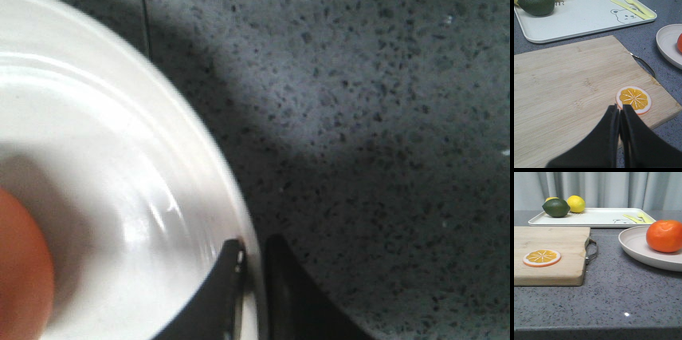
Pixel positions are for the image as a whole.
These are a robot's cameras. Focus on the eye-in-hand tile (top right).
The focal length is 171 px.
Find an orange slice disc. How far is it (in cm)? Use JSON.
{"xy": [634, 99], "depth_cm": 28.3}
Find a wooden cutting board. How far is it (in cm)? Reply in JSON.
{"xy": [570, 91], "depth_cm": 28.4}
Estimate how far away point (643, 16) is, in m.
0.535
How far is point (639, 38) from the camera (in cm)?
45.9
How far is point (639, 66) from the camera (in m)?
0.350
